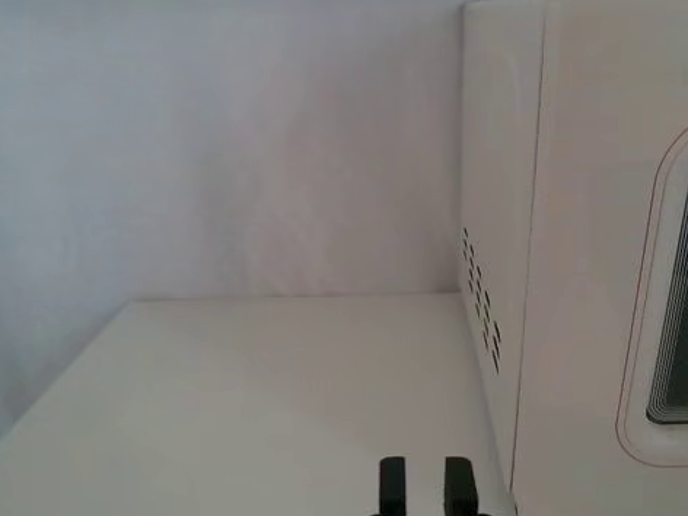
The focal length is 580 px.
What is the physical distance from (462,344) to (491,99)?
0.223 meters

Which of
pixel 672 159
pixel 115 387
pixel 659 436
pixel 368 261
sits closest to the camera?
pixel 672 159

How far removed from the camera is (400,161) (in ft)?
1.660

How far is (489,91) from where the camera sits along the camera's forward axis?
1.073ft

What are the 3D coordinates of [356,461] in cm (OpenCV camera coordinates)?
(0.8, 12.8, 35.9)

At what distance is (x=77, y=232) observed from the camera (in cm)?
55.6

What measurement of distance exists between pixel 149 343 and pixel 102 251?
11.6cm

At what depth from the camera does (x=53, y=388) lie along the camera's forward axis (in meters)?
0.452

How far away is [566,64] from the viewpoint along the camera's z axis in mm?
192

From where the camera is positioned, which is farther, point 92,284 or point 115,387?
point 92,284

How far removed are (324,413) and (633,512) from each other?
20.9cm

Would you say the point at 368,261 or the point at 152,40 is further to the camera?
the point at 368,261

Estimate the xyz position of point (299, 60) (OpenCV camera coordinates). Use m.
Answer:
(-0.036, -0.161, 0.481)

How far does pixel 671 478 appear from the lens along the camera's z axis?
251mm

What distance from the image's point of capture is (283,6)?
46.6cm

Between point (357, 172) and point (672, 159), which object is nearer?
point (672, 159)

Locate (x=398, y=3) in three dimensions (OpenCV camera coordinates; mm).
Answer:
(43, -200, 457)

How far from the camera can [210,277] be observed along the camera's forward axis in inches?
22.21

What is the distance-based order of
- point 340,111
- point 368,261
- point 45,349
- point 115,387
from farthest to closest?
1. point 45,349
2. point 368,261
3. point 340,111
4. point 115,387

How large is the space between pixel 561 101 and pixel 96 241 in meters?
0.474

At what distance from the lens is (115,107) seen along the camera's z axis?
0.509 meters

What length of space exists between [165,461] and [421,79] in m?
0.345

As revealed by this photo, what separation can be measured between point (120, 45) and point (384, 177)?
0.791ft
